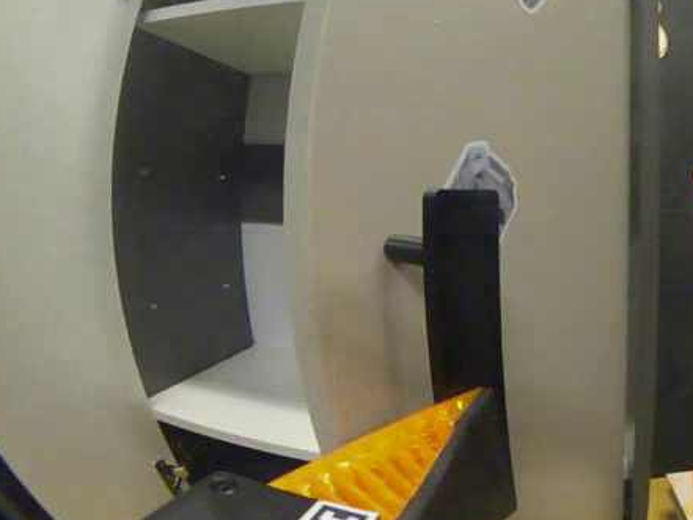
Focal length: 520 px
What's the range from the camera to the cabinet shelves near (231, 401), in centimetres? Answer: 59.1 centimetres
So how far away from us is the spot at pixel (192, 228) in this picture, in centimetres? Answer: 67.9 centimetres
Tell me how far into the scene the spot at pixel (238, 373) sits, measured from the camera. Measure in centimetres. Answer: 69.0 centimetres
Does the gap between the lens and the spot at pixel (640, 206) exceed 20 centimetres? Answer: Yes
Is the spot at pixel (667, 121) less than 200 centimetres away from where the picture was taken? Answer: Yes
